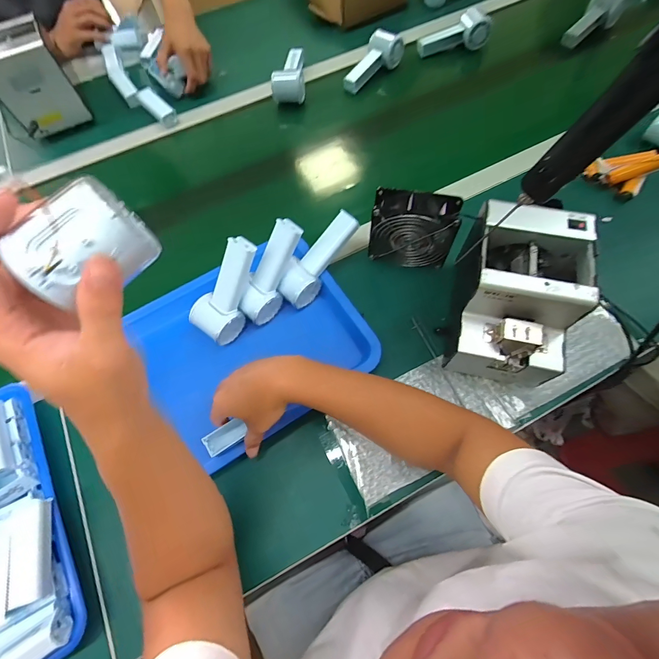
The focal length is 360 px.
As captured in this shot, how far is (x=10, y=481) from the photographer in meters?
0.442

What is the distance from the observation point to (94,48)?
0.863 metres

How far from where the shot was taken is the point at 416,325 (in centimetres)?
53.3

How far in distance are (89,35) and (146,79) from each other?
7.29 inches

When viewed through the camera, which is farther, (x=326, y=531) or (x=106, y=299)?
(x=326, y=531)

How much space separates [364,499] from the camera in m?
0.449

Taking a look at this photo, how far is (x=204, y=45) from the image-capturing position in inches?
29.55

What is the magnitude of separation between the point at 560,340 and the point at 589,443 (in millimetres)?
813

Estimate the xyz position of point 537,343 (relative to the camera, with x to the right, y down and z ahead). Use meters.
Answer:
(0.237, 0.017, 0.414)

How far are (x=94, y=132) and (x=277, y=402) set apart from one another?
778 mm

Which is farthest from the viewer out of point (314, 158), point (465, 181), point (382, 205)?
point (314, 158)

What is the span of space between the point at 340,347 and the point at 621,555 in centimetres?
37.0

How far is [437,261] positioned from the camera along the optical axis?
0.554m

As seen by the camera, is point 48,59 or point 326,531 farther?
point 48,59

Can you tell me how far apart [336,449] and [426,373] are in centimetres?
15.9

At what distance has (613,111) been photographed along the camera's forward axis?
0.273m

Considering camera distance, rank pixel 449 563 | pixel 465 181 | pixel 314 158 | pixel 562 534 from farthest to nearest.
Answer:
pixel 314 158
pixel 465 181
pixel 449 563
pixel 562 534

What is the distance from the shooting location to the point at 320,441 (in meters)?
0.477

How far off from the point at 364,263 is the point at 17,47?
27.78 inches

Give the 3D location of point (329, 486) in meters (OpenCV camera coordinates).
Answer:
(0.000, 0.198, 0.456)

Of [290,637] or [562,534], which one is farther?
[290,637]

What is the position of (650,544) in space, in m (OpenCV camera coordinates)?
(0.198, 0.133, 0.224)

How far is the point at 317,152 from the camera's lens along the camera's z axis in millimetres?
1494
